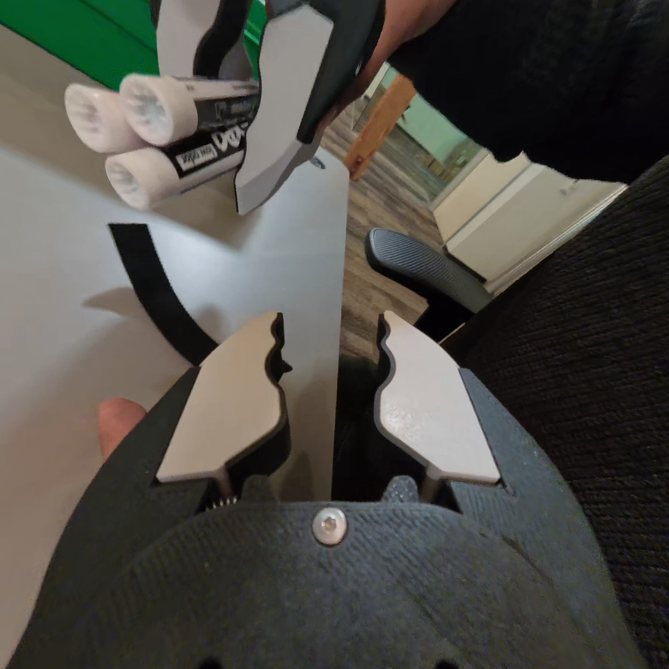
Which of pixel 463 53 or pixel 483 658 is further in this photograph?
pixel 463 53

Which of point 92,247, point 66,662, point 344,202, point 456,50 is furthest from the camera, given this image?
point 344,202

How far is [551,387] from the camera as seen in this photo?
6.61 inches

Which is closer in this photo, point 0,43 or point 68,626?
point 68,626

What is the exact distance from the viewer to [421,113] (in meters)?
4.789

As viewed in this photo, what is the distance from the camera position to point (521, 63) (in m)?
0.192

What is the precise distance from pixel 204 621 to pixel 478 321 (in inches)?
10.66

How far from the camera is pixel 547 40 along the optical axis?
183 mm

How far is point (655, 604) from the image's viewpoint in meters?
0.112

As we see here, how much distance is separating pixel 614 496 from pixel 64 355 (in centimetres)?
26.5

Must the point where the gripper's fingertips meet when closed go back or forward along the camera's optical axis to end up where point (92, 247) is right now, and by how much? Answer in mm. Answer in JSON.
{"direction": "forward", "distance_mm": 21}

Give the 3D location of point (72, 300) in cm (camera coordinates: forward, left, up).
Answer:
(14.5, 13.5, 1.8)

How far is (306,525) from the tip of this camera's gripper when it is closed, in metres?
0.104

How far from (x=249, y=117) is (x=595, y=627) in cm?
20.7

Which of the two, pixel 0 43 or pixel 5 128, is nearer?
pixel 5 128

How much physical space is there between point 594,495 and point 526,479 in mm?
123

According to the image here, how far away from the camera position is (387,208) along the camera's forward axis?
9.219 feet

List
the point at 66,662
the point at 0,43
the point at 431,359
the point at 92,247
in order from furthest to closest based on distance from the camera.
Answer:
the point at 0,43 > the point at 92,247 > the point at 431,359 > the point at 66,662

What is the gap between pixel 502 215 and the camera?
8.604 feet

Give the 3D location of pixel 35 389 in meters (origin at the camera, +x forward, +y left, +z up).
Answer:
(0.118, 0.126, -0.023)

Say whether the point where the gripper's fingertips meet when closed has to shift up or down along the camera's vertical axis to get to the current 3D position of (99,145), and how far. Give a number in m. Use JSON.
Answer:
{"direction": "up", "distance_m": 0.061}

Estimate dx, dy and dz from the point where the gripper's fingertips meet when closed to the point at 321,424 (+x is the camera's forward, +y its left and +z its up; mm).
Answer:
(42, 7, -69)

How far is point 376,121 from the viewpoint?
2313 mm

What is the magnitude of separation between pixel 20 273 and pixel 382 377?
18.2 cm

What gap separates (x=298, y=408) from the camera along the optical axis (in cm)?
18.4

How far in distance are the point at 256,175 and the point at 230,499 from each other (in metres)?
0.144

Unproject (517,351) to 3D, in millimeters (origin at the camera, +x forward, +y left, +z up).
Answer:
(195, -127, -12)
